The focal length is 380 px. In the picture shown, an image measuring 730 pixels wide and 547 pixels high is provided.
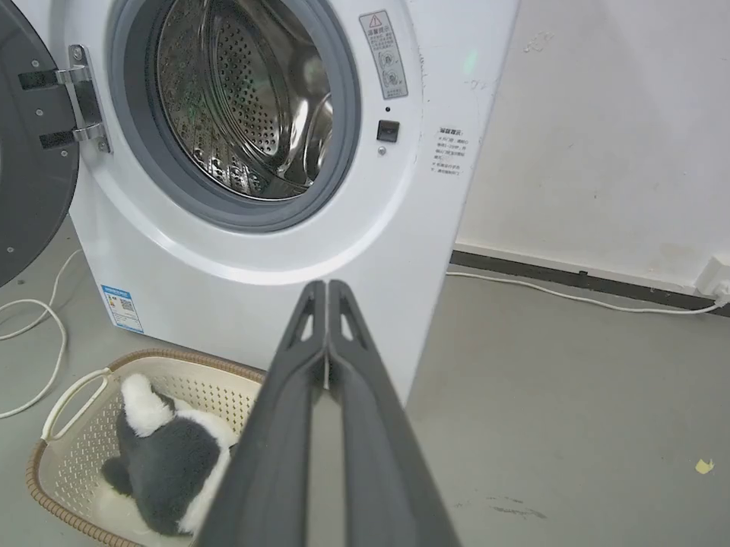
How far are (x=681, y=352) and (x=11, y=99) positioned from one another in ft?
4.153

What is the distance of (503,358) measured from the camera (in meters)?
0.814

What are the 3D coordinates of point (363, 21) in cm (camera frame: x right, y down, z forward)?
(-0.1, -24.2, 35.4)

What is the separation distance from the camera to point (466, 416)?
0.692 meters

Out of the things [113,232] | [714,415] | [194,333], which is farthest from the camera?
[714,415]

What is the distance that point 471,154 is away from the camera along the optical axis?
0.386 metres

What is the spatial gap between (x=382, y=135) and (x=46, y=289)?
0.927 meters

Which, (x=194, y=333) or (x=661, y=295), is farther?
(x=661, y=295)

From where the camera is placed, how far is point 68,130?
0.435 meters

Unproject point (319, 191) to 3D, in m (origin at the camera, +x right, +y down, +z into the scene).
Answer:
(-0.057, -0.102, 0.462)

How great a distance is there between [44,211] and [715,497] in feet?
3.571

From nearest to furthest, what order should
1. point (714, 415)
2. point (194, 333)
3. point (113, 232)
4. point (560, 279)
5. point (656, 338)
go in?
1. point (113, 232)
2. point (194, 333)
3. point (714, 415)
4. point (656, 338)
5. point (560, 279)

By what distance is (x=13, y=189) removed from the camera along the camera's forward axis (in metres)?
0.412

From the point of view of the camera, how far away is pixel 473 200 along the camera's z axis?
37.81 inches

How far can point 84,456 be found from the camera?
0.462 meters

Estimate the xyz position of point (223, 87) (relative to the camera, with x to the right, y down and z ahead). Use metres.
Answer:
(-0.261, -0.345, 0.657)

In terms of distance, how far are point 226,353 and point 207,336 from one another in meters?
0.048

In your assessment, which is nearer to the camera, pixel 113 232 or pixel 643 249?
pixel 113 232

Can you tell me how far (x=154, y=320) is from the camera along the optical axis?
26.10 inches

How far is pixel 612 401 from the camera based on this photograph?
75.3cm

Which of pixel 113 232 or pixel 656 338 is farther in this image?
pixel 656 338

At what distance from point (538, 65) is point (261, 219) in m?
0.661

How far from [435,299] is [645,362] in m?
0.630
